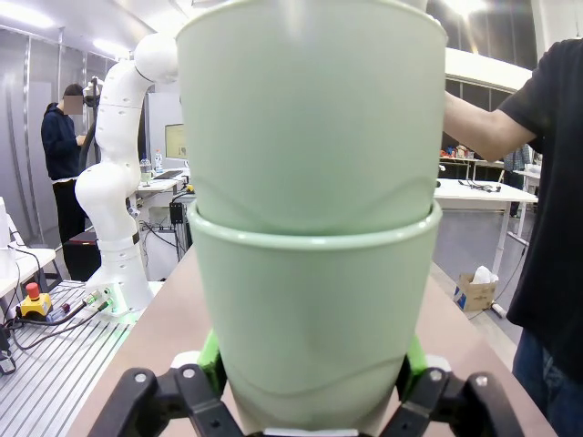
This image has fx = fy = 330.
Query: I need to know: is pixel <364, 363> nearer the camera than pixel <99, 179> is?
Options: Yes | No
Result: Yes
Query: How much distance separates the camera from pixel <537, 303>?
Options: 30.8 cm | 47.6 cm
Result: 47.6 cm
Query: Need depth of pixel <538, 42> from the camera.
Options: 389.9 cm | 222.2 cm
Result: 389.9 cm
